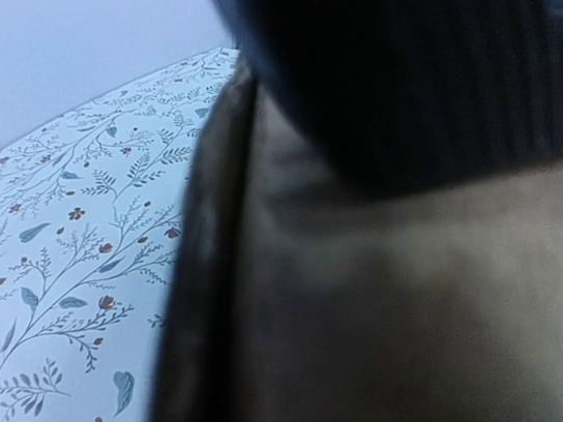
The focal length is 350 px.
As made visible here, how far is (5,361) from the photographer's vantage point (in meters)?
0.170

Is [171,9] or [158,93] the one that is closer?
[158,93]

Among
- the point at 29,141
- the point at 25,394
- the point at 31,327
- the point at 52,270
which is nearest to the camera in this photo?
the point at 25,394

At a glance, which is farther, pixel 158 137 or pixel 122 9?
pixel 122 9

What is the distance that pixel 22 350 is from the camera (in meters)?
0.179

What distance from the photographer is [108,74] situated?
492mm

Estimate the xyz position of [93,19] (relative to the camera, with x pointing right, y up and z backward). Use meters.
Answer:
(-0.284, 0.286, -0.425)

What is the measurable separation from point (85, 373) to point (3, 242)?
6.55 inches

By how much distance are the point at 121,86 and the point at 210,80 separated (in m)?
0.152

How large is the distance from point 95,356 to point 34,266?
106 millimetres

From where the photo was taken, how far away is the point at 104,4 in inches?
16.80

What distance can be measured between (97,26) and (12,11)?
5.65 inches

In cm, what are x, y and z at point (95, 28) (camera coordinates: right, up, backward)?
(-28.3, 27.3, -43.4)

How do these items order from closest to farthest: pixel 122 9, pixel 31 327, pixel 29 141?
pixel 31 327, pixel 29 141, pixel 122 9

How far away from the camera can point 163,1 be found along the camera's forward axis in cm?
51.8

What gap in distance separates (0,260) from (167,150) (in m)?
0.205

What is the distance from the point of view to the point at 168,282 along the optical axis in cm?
23.3

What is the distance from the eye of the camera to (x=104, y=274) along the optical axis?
0.234 metres

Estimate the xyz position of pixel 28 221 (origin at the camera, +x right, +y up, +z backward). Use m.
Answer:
(-0.235, -0.012, -0.270)

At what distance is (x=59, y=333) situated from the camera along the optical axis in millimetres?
193

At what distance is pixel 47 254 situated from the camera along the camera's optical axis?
24.3 centimetres

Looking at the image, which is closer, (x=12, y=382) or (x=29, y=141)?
(x=12, y=382)

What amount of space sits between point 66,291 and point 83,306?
2.2cm
